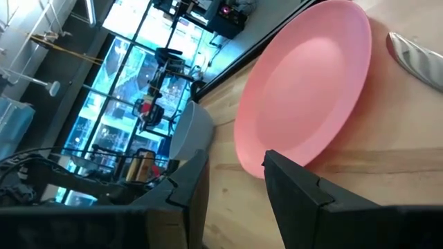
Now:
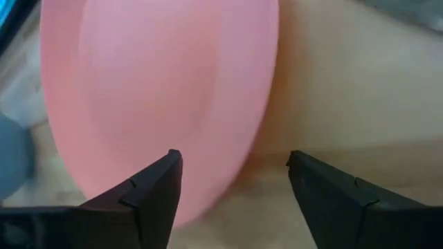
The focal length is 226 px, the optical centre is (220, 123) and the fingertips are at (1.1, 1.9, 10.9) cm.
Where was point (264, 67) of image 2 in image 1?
[353, 100]
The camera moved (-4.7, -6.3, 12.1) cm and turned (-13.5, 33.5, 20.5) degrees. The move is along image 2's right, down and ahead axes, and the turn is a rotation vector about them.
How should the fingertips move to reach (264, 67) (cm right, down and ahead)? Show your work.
Match in image 1: (353, 100)
Lens distortion: small
Without the rotation = (353, 100) rotated by (13.5, -33.5, -20.5) degrees = (189, 30)
Disparity in x = 189 - 264 = -75 px
Pixels from centre = 189 - 220 = -31 px
Depth = (focal length · move right - pixels from centre · move ahead) / disparity = (226 · (-4.7) - (-31) · 12.1) / (-75) = (-1062.2 - (-375.1)) / (-75) = -687.1 / (-75) = 9.2 cm
Right of the camera = (x - centre x) · depth / focal length = (264 - 220) · 9.2 / 226 = 1.8 cm
Down from the camera = (y - centre y) · depth / focal length = (67 - 123) · 9.2 / 226 = -2.3 cm
From the fingertips = (right, down, depth) - fingertips = (1.8, -2.3, 9.2) - (1.1, 1.9, 10.9) = (0.7, -4.2, -1.7) cm
If I closed now, would that point be between the fingertips? no
